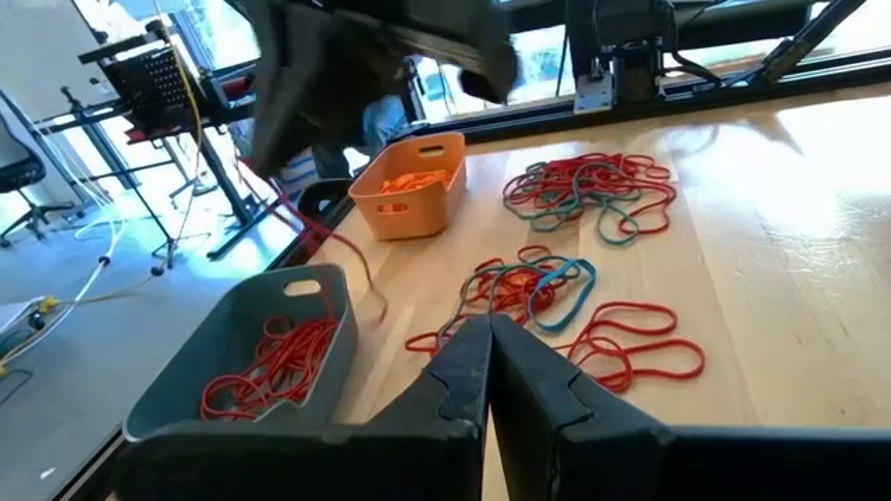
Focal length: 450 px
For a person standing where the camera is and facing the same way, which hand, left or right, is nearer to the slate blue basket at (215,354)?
left

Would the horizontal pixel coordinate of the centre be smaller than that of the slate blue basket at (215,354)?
no

